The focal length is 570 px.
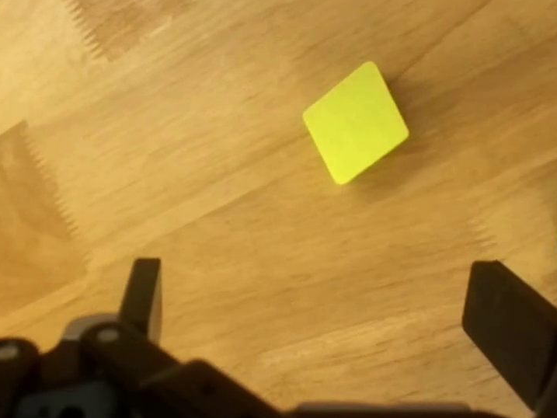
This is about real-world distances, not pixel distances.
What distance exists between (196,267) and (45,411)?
0.143 metres

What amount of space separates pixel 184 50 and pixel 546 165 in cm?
14.5

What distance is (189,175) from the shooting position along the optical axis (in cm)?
24.2

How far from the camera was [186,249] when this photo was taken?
24.6cm

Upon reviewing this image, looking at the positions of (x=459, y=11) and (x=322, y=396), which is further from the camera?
(x=322, y=396)

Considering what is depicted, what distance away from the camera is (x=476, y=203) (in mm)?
225

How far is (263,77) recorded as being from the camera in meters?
0.231

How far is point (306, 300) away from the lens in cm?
24.0

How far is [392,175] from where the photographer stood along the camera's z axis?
0.228 meters

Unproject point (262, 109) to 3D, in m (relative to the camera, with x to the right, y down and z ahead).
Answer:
(-0.007, -0.041, 0.233)

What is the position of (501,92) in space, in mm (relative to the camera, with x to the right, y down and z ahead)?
(80, -42, 218)

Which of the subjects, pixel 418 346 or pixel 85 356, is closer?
pixel 85 356

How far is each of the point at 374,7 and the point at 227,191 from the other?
9.1 cm

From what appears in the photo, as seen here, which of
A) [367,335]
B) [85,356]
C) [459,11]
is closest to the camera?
[85,356]

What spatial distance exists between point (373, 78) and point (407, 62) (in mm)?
36

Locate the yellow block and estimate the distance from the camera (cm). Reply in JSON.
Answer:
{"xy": [356, 123], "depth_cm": 19.5}

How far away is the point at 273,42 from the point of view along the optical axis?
9.01 inches

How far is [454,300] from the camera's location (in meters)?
0.230
